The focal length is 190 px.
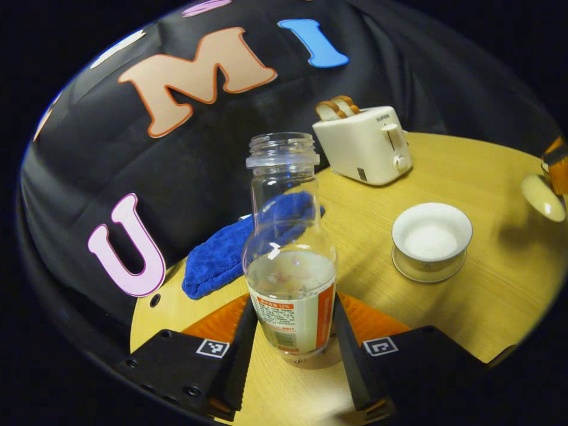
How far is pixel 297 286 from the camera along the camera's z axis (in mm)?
88

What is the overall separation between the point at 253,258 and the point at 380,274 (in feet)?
0.519

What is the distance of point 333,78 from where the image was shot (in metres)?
0.399

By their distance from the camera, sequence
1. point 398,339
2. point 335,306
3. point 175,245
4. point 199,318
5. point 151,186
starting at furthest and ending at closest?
1. point 175,245
2. point 151,186
3. point 199,318
4. point 335,306
5. point 398,339

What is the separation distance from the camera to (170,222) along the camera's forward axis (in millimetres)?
439

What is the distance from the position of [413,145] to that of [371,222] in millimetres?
373

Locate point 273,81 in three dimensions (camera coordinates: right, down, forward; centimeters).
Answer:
(-3.5, -39.2, 38.2)

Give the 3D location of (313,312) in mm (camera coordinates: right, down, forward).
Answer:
(16, 64, 92)

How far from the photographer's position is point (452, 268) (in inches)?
4.94

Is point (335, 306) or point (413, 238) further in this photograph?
point (413, 238)

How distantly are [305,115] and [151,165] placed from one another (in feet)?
1.411

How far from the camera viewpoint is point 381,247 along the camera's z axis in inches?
8.45

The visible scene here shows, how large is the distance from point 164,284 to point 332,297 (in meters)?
0.478

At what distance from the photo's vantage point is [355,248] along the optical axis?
23.6 cm

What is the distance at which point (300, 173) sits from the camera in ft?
0.290

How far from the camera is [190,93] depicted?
320 mm

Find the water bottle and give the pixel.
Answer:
[289, 260]

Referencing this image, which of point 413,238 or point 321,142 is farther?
point 321,142
